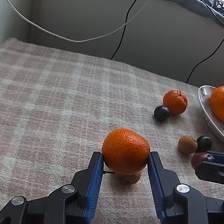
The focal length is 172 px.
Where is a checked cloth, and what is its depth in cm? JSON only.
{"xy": [17, 109], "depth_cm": 17.7}
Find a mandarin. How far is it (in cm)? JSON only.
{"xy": [125, 150], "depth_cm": 11.5}
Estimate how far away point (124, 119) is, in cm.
23.3
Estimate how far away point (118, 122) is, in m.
0.22
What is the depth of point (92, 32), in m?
0.41
